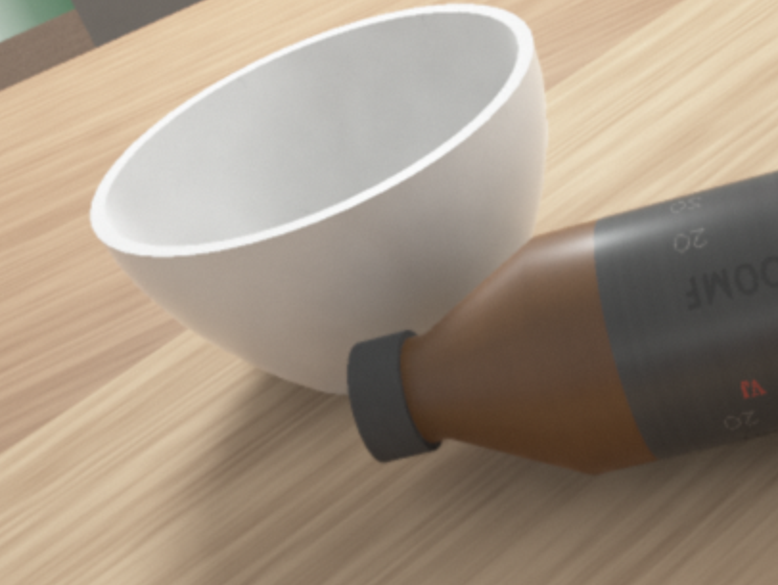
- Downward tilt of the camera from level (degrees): 28
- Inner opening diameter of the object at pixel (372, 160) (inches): 5.0
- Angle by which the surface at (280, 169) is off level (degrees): 67
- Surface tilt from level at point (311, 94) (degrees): 78
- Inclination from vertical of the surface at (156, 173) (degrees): 8
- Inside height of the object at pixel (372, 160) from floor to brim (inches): 2.7
